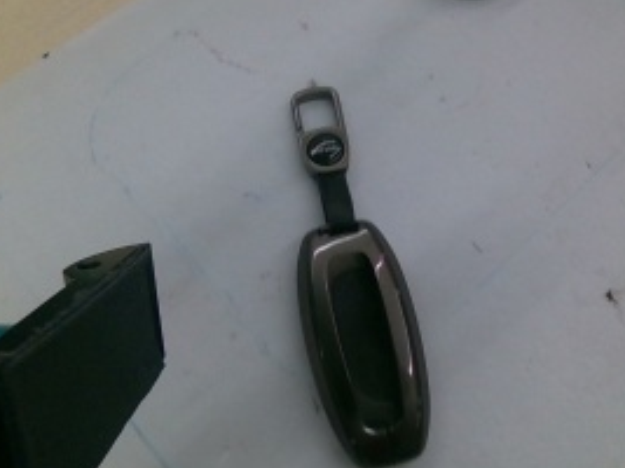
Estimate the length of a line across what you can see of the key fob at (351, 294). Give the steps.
True span ≈ 15.3 cm
Opposite edges: (300, 91), (393, 461)
Span in the image = √((393 - 300)² + (461 - 91)²) = 382 px
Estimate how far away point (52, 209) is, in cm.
20.9
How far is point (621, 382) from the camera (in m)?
0.19
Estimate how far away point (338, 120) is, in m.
0.22
